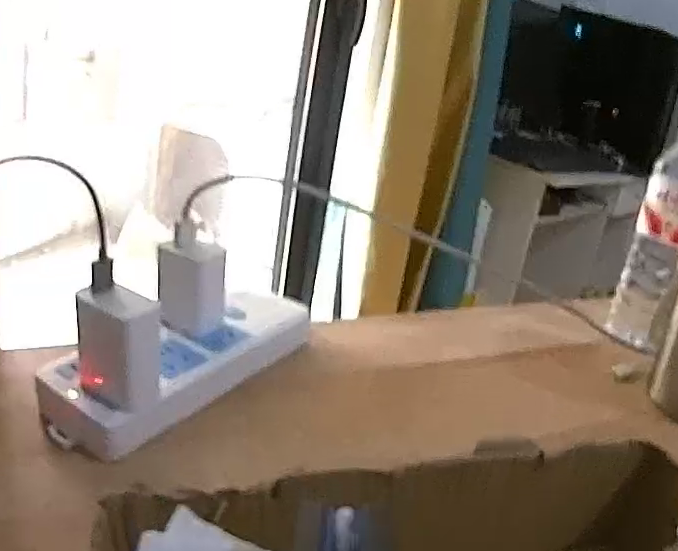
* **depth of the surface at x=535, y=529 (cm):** 26.1
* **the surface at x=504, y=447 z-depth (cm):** 24.4
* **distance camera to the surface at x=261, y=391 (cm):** 38.6
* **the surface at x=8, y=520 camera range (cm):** 24.8
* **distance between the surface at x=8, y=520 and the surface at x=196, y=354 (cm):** 15.2
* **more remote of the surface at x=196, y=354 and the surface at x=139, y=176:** surface at x=139, y=176
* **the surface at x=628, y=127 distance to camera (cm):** 168.9
